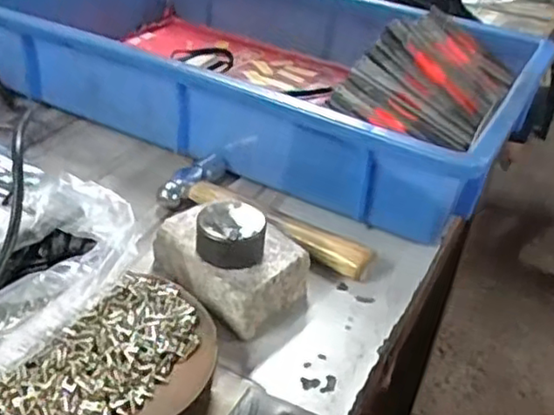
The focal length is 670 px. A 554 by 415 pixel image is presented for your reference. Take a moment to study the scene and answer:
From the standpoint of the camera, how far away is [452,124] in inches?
19.71

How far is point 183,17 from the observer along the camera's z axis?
0.775 metres

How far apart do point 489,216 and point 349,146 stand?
1.335 metres

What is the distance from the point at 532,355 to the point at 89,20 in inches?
41.44

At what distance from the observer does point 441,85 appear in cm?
51.4

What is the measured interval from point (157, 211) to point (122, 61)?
0.119m

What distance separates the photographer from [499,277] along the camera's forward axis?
4.973ft

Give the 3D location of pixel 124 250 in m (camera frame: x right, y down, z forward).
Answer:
(-0.082, 0.023, 0.361)

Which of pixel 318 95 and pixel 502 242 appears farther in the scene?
pixel 502 242

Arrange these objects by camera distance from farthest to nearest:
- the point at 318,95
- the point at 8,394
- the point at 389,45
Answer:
the point at 318,95 → the point at 389,45 → the point at 8,394

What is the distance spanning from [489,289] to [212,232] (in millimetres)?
1225

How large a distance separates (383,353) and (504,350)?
1.061 metres

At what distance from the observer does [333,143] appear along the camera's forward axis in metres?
0.440

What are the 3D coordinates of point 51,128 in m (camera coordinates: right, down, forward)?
(-0.185, -0.065, 0.548)

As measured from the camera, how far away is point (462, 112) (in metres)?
0.506

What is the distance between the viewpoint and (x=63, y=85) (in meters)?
0.542

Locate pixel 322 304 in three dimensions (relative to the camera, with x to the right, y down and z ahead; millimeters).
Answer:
(27, 57, 397)

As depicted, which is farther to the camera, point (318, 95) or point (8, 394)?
point (318, 95)

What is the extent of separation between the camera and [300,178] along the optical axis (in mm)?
480

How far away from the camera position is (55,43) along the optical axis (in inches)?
20.35

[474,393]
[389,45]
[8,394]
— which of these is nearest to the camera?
[8,394]

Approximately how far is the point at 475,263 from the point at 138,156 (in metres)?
1.161

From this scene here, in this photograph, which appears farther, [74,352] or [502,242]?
[502,242]
